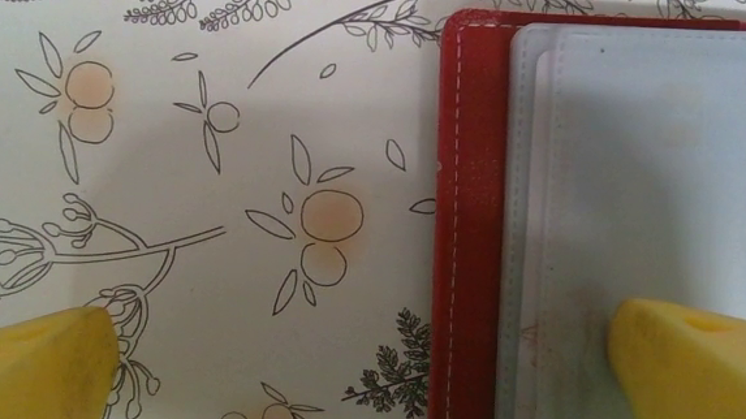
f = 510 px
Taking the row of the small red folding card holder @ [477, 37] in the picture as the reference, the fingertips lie below it.
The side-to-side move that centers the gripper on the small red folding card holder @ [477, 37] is 2.2 cm to the right.
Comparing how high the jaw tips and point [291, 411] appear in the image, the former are higher.
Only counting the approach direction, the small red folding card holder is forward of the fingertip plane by 3.1 cm.
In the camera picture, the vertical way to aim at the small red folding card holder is up.
